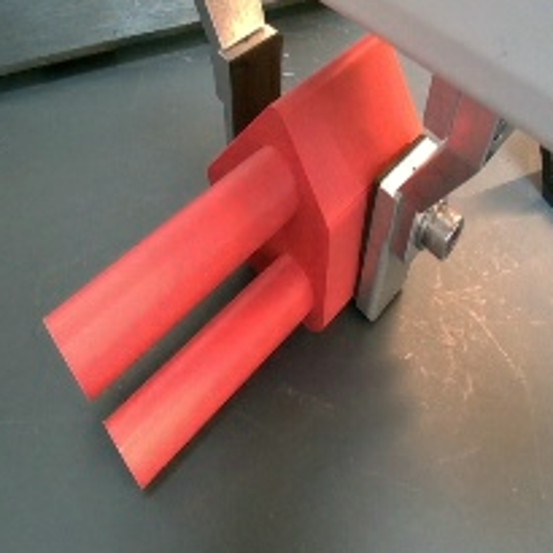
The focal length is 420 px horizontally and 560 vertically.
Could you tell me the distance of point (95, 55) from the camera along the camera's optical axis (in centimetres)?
23.6

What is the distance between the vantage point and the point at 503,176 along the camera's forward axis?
172 millimetres

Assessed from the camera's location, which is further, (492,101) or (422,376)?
(422,376)

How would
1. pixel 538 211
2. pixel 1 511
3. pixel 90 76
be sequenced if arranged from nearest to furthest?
pixel 1 511 → pixel 538 211 → pixel 90 76

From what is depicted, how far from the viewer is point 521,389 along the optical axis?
0.397 ft

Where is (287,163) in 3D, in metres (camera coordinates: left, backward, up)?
(-0.003, -0.118, 0.023)

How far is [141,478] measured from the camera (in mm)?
107

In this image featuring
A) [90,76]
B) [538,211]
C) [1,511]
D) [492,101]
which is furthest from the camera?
[90,76]

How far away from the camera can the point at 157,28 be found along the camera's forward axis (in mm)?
227

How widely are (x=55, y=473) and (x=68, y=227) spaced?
0.077 meters

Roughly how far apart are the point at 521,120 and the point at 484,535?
0.253 feet

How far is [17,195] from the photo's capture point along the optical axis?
0.175 metres

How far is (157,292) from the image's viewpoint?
0.337 feet

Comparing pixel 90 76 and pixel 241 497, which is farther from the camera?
pixel 90 76

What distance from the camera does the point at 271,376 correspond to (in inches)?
4.97

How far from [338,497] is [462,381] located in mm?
47

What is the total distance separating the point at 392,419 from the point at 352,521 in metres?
0.026

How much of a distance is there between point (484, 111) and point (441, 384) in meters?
0.059

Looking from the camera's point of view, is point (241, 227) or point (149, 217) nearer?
point (241, 227)

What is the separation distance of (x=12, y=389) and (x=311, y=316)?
0.092 metres

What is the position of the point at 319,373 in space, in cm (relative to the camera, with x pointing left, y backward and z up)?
(-1.3, -12.6, -2.2)

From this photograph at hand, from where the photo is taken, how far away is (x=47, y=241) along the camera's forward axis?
0.160m

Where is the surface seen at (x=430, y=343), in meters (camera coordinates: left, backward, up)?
(-0.048, -0.131, -0.016)
